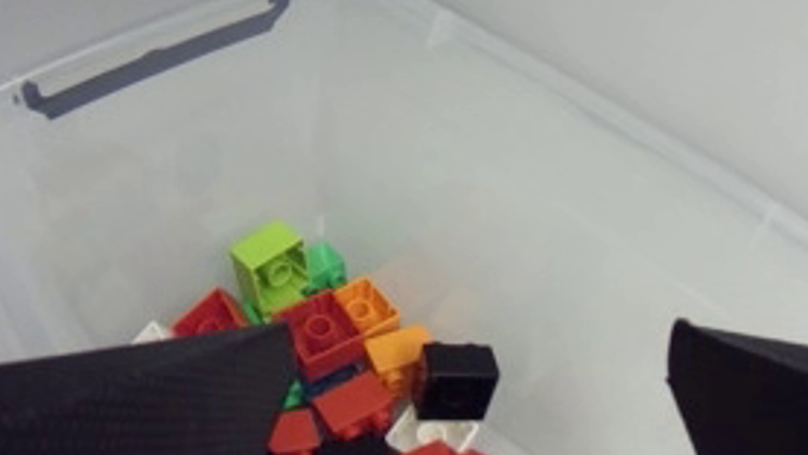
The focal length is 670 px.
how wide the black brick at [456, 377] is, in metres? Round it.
About 0.03 metres across.
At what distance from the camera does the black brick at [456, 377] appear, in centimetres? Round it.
It's roughly 27 centimetres from the lens.
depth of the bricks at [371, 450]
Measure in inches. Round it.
That's 10 inches.
